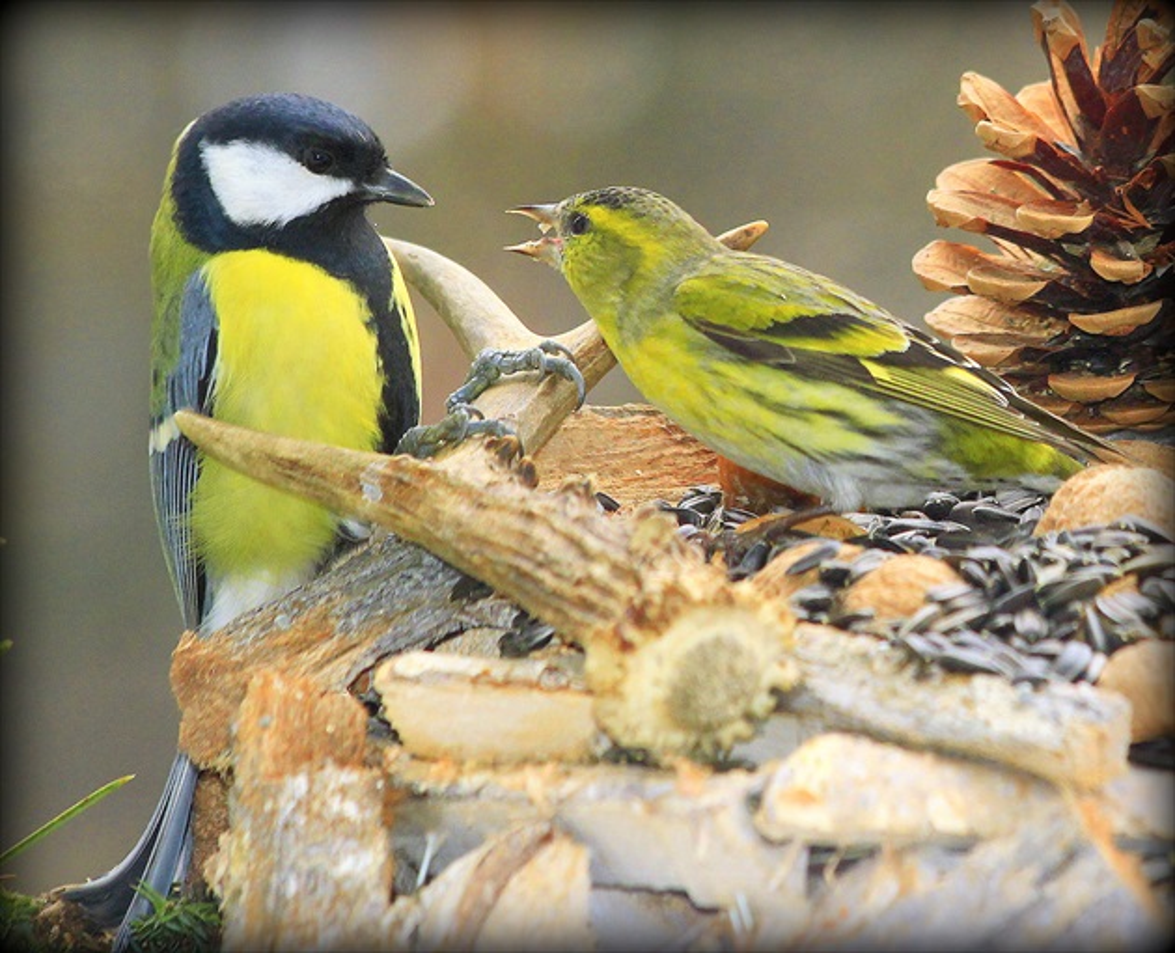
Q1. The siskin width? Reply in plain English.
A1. roughly 0.033 meters

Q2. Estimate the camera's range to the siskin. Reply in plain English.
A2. It's 0.343 meters away.

